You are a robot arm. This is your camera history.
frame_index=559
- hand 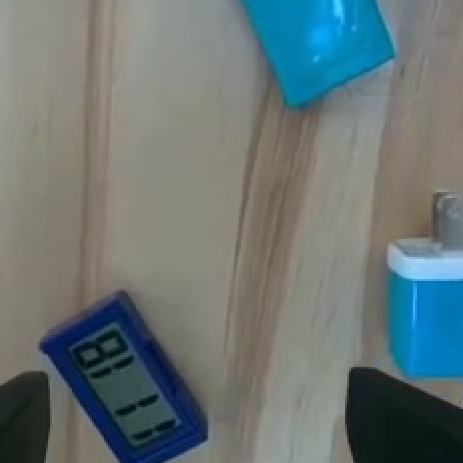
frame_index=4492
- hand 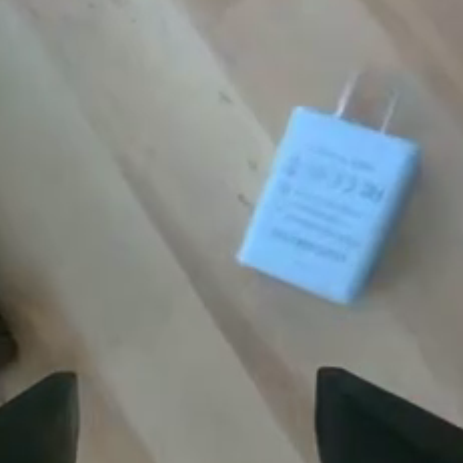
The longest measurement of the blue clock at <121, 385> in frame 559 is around 0.063 m.
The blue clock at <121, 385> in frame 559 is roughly 0.036 m across.
